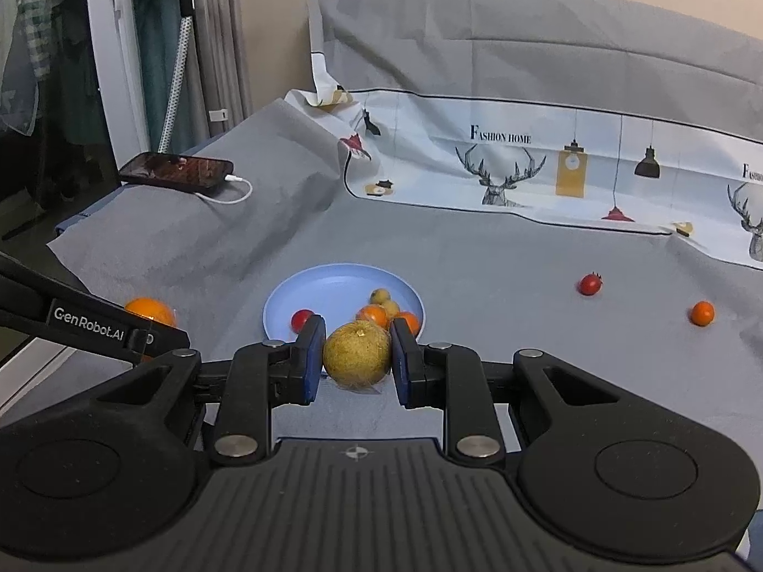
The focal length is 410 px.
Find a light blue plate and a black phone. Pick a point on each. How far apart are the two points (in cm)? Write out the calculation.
Light blue plate: pixel (332, 292), depth ≈ 54.2 cm
Black phone: pixel (192, 175), depth ≈ 50.0 cm
Offset in the image plane ≈ 23.7 cm
Depth offset = 54.2 - 50.0 = 4.2 cm
Distance = √(offset in the image plane² + depth offset²) = √(23.7² + 4.2²) = 24.1 cm
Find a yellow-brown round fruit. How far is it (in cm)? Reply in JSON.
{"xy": [357, 356], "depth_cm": 11.6}
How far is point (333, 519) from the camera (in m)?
0.04
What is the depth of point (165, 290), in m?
0.41
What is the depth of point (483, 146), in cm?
78.5
